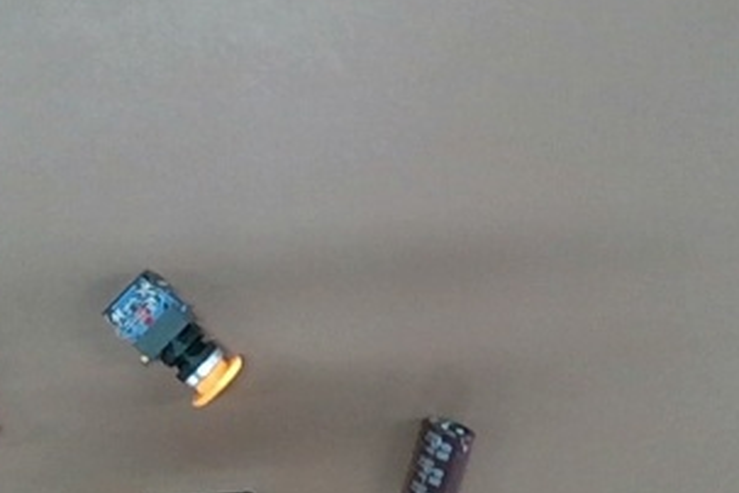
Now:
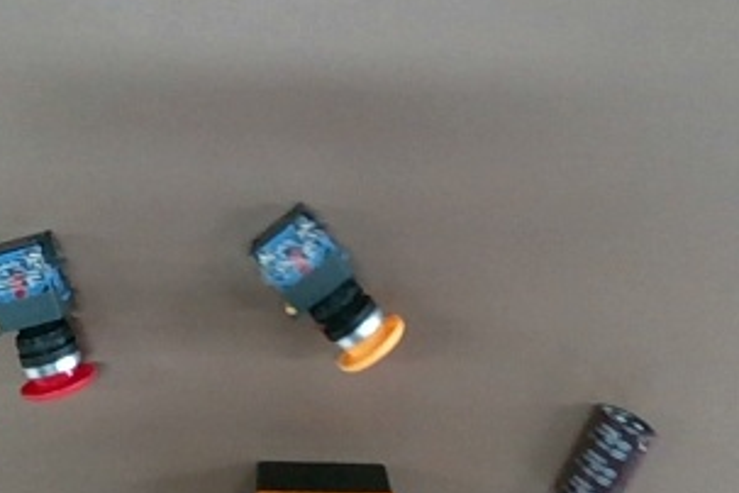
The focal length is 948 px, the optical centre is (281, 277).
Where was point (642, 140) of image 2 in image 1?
[418, 189]
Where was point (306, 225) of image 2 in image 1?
[146, 285]
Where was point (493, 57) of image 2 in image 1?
[285, 136]
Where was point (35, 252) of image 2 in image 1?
out of view
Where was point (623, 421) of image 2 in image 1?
[446, 428]
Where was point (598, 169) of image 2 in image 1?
[386, 217]
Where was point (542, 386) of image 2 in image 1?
[373, 407]
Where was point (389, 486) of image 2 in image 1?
out of view
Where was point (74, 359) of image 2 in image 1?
out of view
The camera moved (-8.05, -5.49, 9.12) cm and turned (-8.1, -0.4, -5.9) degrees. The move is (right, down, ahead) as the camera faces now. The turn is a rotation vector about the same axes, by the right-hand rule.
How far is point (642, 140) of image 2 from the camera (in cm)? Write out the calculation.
Match in image 1: (418, 189)
Lens distortion: small
Corrected for the turn = (418, 189) rotated by (8.1, 0.4, 5.9) degrees = (443, 67)
Parallax in x = 443 - 642 = -199 px
Pixels from centre = 443 - 281 = 162 px
Depth = (focal length * move right - pixels from centre * move ahead) / parallax = (948 * (-8.05) - 162 * 9.12) / (-199) = (-7631.4 - 1477.44) / (-199) = -9108.84 / (-199) = 45.8 cm
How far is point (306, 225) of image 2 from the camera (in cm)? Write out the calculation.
Match in image 1: (146, 285)
Lens distortion: small
Corrected for the turn = (146, 285) rotated by (8.1, 0.4, 5.9) degrees = (158, 137)
Parallax in x = 158 - 306 = -148 px
Pixels from centre = 158 - 281 = -123 px
Depth = (focal length * move right - pixels from centre * move ahead) / parallax = (948 * (-8.05) - (-123) * 9.12) / (-148) = (-7631.4 - (-1121.76)) / (-148) = -6509.64 / (-148) = 44.0 cm
